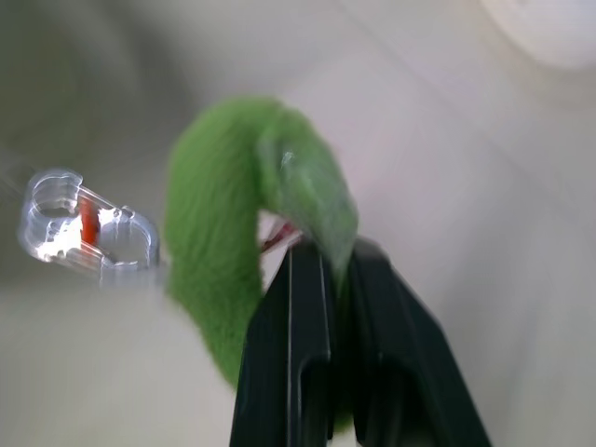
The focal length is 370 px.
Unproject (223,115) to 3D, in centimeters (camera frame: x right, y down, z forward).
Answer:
(-1.6, -2.5, 8.4)

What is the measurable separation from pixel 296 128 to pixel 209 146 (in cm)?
2.0

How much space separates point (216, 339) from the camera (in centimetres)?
8.4

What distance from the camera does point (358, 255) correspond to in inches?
2.90

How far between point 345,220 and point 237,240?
0.024m

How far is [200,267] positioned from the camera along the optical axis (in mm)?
81

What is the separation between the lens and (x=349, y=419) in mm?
68

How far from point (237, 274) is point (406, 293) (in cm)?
3.6

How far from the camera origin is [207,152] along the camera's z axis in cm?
8.1

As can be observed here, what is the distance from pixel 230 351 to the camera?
8.2 cm

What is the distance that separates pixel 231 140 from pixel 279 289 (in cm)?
3.5

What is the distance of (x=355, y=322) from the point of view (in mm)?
66

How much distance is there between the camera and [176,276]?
86mm

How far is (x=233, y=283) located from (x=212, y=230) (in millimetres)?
13

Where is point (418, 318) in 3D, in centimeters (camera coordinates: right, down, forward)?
(2.2, 1.7, 6.4)

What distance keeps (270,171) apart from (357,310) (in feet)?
0.116

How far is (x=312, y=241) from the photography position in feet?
0.262

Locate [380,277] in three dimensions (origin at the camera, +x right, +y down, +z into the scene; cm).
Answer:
(1.6, 1.0, 6.8)
